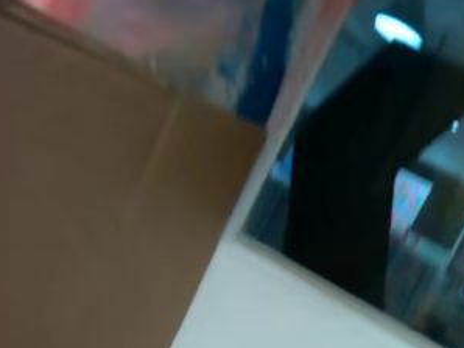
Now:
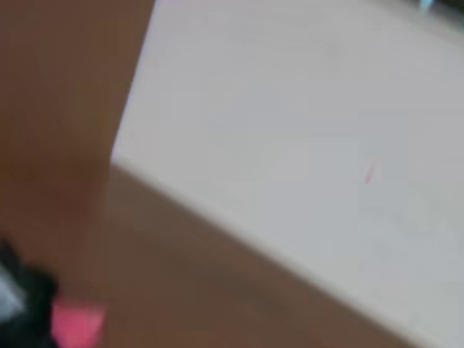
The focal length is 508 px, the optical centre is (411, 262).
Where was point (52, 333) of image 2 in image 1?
out of view
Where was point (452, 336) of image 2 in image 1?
out of view
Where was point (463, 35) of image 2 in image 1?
[408, 344]
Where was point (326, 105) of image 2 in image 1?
out of view
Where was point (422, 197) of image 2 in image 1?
out of view
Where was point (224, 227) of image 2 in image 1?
out of view
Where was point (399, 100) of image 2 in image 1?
out of view
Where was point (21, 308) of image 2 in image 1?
out of view
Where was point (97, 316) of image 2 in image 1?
out of view
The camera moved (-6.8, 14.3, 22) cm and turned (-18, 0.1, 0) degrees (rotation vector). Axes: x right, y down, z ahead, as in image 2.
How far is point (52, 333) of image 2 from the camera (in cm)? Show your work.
In image 1: out of view, so can't triangulate
Depth ≈ 39.4 cm
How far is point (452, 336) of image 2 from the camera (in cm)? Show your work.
In image 1: out of view, so can't triangulate
Depth ≈ 68.2 cm
